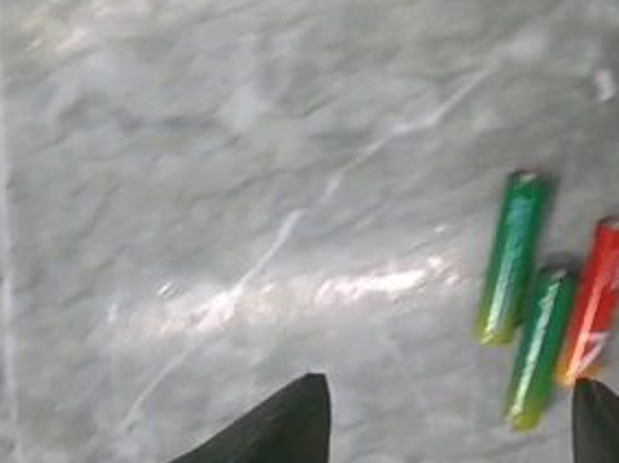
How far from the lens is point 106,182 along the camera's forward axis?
0.242 m

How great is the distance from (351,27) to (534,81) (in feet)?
0.147

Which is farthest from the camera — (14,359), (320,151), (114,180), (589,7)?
(14,359)

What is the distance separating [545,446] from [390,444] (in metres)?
0.044

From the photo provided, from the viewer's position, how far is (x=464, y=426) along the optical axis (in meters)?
0.229

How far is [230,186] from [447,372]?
7.4cm

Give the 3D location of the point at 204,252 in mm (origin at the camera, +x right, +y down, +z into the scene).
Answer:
(-27, 6, 239)

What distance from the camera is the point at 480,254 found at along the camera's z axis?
21.3cm

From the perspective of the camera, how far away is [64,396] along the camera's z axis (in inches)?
10.66

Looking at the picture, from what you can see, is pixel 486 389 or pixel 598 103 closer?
pixel 598 103

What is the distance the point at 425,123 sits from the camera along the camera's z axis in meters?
0.208

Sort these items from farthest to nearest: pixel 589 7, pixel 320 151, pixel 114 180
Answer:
pixel 114 180 → pixel 320 151 → pixel 589 7

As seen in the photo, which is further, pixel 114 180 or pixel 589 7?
pixel 114 180

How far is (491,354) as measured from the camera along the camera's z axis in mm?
220

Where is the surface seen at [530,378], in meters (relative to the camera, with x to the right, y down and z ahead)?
(0.055, 0.037, 0.209)

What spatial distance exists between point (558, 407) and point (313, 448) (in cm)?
10.7

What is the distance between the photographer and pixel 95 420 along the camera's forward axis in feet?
0.886

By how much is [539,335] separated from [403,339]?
39 millimetres

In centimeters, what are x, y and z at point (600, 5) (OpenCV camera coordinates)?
(6.4, -5.0, 18.6)

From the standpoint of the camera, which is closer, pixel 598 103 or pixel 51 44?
pixel 598 103

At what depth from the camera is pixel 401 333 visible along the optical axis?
0.227 meters

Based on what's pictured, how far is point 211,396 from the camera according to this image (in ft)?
0.832

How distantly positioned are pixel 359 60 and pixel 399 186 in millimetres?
32
